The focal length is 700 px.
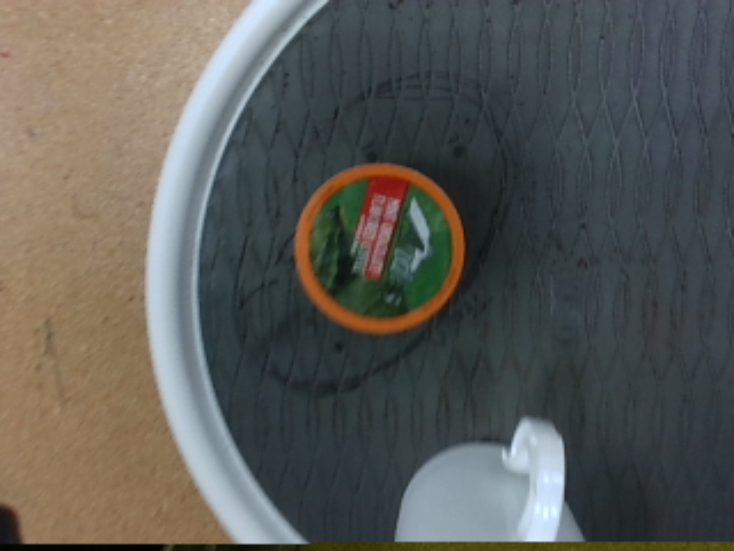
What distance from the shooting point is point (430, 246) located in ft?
0.68

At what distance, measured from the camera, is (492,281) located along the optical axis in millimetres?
256

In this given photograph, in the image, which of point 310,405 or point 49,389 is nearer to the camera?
point 310,405

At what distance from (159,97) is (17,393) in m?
0.22

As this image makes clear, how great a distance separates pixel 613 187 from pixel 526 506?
113mm

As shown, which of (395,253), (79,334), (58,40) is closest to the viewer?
(395,253)

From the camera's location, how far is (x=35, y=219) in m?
0.44

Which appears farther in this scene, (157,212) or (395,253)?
(157,212)

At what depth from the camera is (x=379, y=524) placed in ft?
0.91

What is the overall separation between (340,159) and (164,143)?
214 millimetres

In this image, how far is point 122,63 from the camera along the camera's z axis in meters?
0.41

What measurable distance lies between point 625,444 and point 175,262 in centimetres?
18.0

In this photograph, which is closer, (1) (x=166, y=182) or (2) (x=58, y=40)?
(1) (x=166, y=182)

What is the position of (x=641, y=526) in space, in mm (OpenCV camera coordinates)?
(101, 98, 274)

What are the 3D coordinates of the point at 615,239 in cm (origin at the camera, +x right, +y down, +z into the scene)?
(8.4, -1.2, 25.0)

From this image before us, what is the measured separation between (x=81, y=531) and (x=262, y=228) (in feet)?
1.13

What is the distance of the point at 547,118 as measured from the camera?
241 mm

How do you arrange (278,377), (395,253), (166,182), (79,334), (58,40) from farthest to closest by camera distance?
(79,334) > (58,40) > (278,377) > (166,182) > (395,253)

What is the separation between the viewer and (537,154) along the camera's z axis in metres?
0.24

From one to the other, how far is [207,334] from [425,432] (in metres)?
0.09

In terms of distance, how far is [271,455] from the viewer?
0.27m

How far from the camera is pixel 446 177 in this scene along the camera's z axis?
247mm

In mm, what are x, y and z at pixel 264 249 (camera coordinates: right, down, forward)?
(-42, -9, 256)
